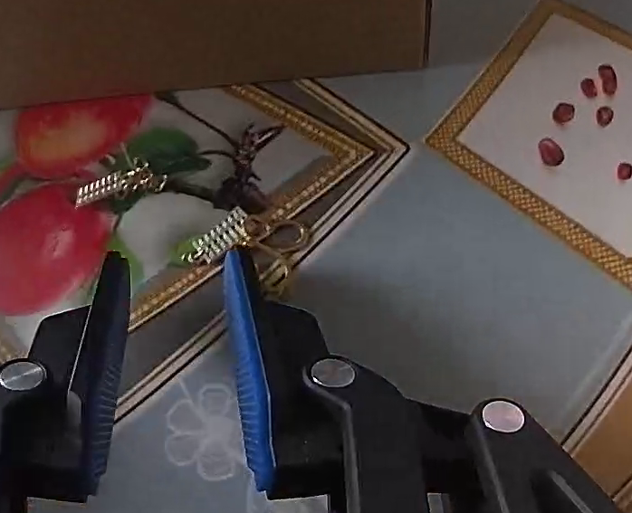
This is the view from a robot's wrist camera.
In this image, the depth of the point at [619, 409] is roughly 10.6 cm.
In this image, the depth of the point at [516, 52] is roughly 14.2 cm.
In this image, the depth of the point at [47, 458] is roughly 6.6 cm.
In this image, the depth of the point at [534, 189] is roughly 12.8 cm.
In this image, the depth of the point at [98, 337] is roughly 8.7 cm.
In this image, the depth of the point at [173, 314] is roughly 12.9 cm.
